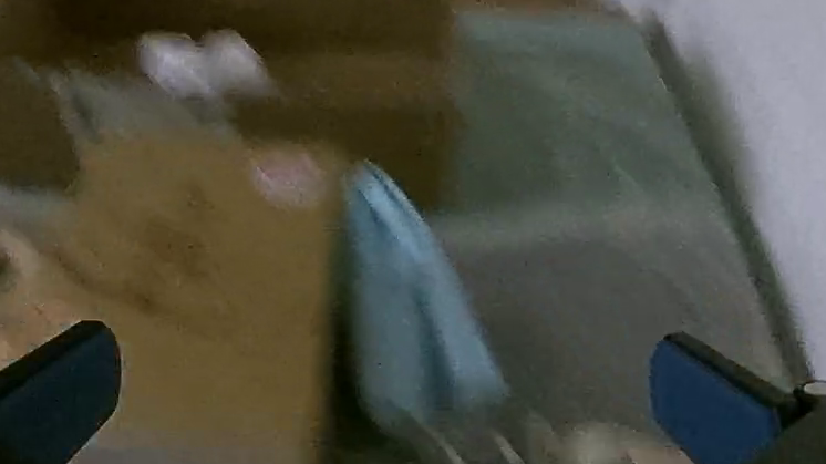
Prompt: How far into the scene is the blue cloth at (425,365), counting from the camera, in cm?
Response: Looks like 24.2 centimeters.

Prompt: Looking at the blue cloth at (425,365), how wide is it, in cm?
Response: Just about 3.6 centimeters.

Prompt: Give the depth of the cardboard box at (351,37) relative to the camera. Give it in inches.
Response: Roughly 17.6 inches from the viewpoint.

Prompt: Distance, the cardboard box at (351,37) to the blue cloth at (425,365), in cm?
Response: Looks like 24.3 centimeters.

